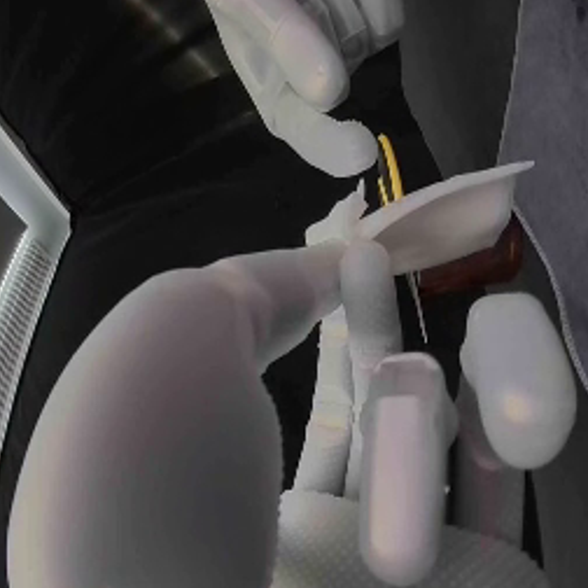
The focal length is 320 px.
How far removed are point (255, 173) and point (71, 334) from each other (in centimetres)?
88.4

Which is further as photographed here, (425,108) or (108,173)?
(108,173)

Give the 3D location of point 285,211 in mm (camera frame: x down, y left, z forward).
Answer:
(-211, 26, 991)

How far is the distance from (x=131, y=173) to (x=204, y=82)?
500 mm

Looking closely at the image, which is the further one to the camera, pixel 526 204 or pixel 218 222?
pixel 218 222

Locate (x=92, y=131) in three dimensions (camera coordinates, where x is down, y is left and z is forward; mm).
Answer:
(-597, 871, 1160)

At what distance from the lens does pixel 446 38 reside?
13.65 inches

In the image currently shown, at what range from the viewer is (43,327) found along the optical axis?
1148 millimetres

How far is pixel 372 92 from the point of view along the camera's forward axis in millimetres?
1034

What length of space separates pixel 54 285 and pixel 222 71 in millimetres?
1090

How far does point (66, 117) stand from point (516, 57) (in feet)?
5.08

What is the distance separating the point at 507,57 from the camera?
0.729ft

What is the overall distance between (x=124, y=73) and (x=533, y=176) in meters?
1.32

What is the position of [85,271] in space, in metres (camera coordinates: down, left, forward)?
(-0.100, 0.915, 1.205)

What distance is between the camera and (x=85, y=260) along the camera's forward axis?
4.067ft

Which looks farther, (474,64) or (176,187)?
(176,187)

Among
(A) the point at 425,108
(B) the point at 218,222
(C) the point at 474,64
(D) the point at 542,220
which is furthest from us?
(B) the point at 218,222

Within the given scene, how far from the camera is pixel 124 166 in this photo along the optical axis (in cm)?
128.8

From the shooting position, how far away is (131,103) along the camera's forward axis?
43.67 inches

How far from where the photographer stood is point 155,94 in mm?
1098

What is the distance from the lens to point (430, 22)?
0.39m

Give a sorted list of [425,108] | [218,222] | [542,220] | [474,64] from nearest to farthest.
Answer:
[542,220], [474,64], [425,108], [218,222]

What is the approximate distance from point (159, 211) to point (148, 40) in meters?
0.54
